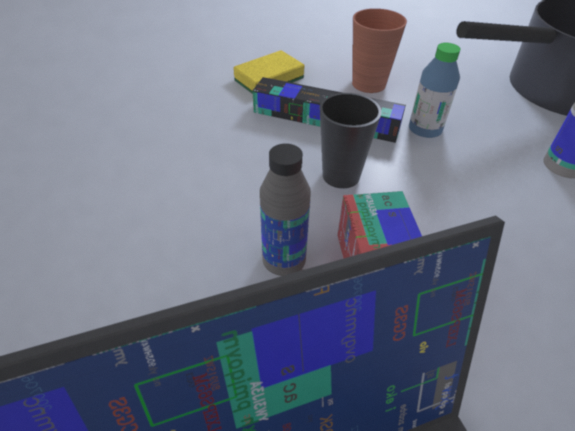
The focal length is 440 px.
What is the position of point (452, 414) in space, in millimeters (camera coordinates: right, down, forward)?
(136, 164, 363)

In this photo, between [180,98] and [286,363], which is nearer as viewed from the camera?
[286,363]

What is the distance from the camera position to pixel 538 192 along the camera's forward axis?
1.881 feet

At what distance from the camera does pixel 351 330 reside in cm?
26.3

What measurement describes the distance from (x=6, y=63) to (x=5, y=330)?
0.570 metres

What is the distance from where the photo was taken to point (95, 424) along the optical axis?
0.760 ft

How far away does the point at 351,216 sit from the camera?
44.7 centimetres

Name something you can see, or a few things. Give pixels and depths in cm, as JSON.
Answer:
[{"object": "cup", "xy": [375, 47], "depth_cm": 66.7}, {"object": "bottle", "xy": [284, 211], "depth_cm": 40.2}]

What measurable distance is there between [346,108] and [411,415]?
1.171 feet

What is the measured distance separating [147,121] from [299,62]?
10.70 inches

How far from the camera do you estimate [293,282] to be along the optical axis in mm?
229

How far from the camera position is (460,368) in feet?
1.080

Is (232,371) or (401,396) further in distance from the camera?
(401,396)

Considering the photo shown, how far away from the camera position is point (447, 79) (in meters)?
0.585

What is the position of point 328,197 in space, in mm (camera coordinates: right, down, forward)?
(53, -22, 560)

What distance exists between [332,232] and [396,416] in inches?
9.10

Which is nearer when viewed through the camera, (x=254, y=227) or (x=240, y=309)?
(x=240, y=309)

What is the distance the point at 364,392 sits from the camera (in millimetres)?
302
